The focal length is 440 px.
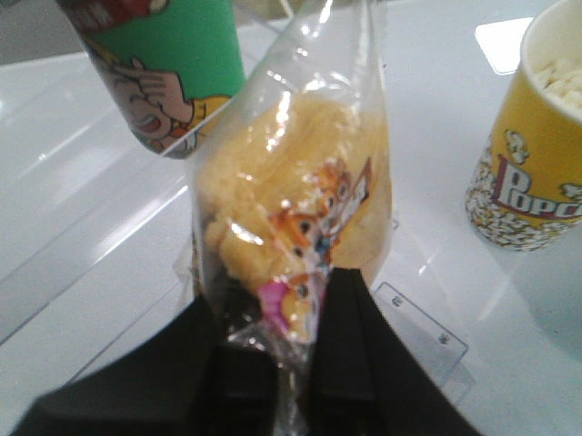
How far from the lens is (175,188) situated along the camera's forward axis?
463mm

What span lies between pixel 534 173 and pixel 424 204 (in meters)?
0.134

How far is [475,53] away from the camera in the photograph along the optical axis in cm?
52.9

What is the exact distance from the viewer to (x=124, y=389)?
0.223 feet

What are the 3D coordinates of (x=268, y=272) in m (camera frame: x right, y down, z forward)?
(-0.005, 0.016, 0.093)

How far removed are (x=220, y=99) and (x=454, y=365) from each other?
0.924 feet

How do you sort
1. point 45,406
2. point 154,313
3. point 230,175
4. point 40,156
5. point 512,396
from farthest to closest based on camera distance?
point 40,156 > point 154,313 > point 512,396 > point 230,175 > point 45,406

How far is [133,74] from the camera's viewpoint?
0.612ft

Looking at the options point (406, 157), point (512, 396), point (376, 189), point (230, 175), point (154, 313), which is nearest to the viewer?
point (230, 175)

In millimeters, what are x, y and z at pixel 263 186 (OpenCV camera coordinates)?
(-7, -3, 109)

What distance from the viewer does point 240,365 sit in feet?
0.264

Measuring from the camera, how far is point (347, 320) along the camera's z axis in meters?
0.092

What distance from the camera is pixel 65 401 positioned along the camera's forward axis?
0.213 feet

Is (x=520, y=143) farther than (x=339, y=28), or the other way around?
(x=520, y=143)

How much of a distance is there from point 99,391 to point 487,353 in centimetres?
35.8

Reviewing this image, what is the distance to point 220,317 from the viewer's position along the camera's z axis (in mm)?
91

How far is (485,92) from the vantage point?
49.7 centimetres

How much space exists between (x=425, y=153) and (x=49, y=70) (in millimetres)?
472

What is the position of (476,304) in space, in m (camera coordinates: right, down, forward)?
(0.156, 0.090, 0.379)

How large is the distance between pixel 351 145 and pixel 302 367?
0.214 feet

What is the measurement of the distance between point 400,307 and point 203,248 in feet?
1.019

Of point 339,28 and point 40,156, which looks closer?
point 339,28

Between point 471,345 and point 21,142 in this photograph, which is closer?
point 471,345
